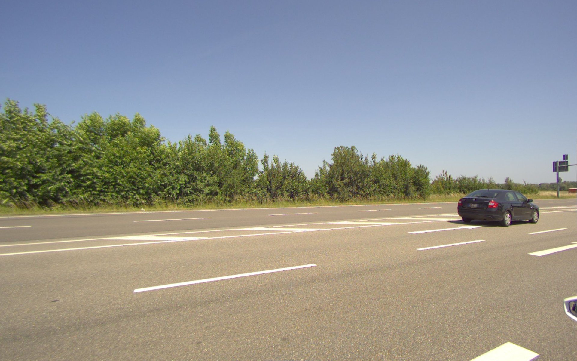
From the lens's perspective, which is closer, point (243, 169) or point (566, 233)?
point (566, 233)

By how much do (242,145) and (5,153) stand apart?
43.9ft

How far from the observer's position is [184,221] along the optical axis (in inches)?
428

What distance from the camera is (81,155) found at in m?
16.3

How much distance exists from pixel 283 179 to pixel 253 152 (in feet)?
12.1

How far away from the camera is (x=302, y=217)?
512 inches

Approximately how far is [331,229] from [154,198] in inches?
519

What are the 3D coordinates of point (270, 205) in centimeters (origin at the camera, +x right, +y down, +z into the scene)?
(-141, 147, 2022)

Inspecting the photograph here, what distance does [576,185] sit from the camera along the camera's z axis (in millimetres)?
74813

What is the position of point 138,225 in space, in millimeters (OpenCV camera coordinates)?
(-5107, 1379, 9897)

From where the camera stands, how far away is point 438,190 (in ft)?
119

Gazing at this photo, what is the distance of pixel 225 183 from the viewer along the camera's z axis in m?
21.4

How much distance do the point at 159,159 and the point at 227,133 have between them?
655cm

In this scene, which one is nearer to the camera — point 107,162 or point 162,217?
point 162,217

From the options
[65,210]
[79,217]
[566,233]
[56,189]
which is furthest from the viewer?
[56,189]

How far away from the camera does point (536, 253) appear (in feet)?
22.0

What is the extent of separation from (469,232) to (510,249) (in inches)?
102

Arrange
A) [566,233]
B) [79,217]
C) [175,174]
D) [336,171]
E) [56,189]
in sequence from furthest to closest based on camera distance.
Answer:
1. [336,171]
2. [175,174]
3. [56,189]
4. [79,217]
5. [566,233]

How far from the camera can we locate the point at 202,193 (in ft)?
65.4

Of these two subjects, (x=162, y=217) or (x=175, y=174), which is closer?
(x=162, y=217)

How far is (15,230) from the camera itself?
28.0ft

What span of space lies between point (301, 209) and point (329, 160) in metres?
11.7

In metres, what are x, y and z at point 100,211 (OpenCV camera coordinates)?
(-8.89, 1.29, 13.85)
